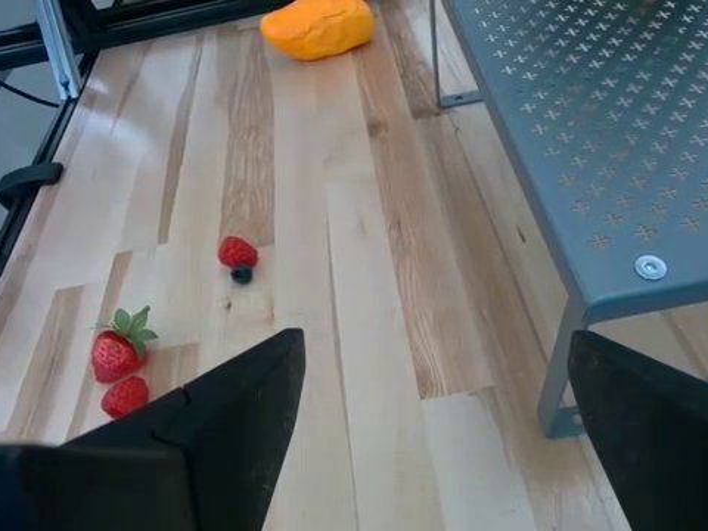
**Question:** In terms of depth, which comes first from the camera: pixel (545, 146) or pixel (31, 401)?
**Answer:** pixel (545, 146)

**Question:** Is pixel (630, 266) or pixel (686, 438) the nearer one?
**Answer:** pixel (686, 438)

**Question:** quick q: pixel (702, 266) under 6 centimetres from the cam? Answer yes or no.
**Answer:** no

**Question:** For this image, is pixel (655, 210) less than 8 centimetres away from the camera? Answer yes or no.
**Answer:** no

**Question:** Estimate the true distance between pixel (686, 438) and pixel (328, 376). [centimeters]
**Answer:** 23.9 centimetres

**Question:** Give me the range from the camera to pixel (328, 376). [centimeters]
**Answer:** 29.3 centimetres

